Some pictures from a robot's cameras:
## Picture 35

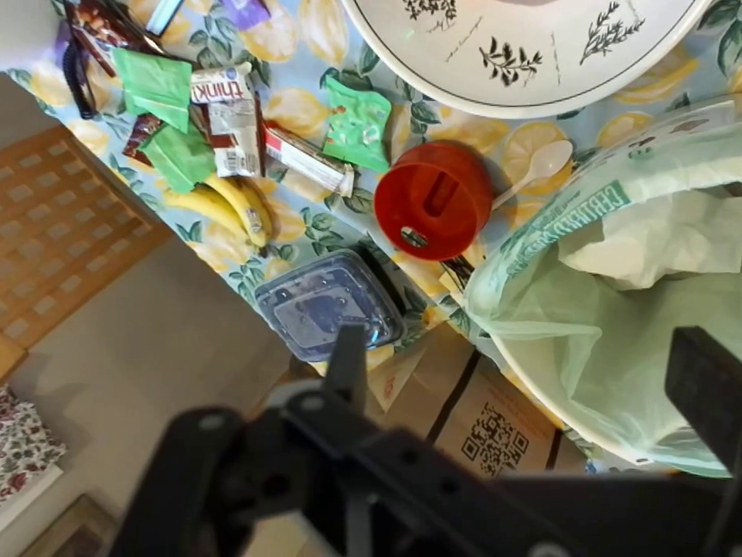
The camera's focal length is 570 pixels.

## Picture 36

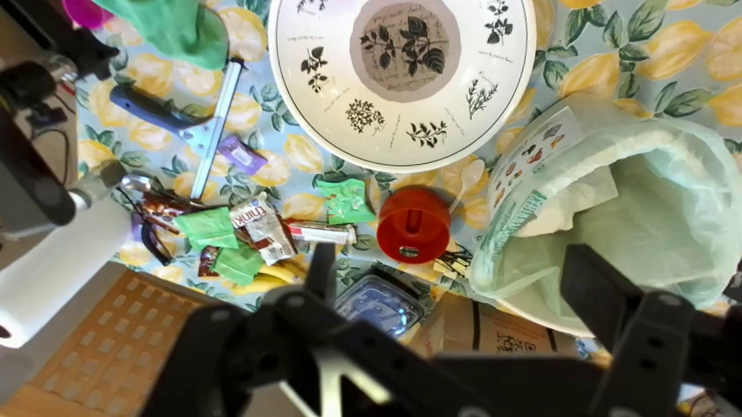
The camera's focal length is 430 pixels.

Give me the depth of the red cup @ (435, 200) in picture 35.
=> 670 millimeters.
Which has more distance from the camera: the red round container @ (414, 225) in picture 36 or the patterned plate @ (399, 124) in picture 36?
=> The red round container.
